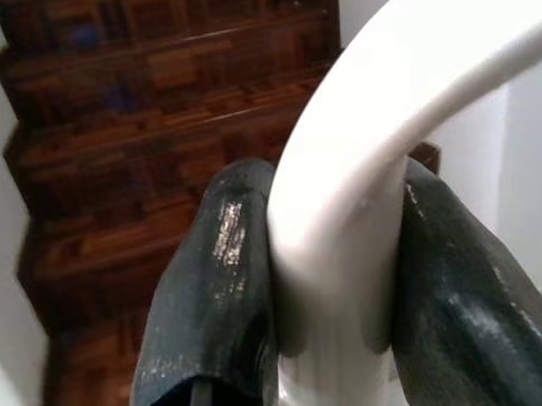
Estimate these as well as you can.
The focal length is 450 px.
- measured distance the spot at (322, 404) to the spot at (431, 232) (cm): 3.8
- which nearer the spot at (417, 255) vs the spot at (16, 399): spot at (417, 255)
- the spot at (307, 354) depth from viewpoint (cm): 7.3
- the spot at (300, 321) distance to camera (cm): 6.9
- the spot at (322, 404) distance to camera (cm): 8.1
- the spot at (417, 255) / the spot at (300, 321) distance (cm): 2.0
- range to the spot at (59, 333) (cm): 92.0
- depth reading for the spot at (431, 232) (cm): 6.4
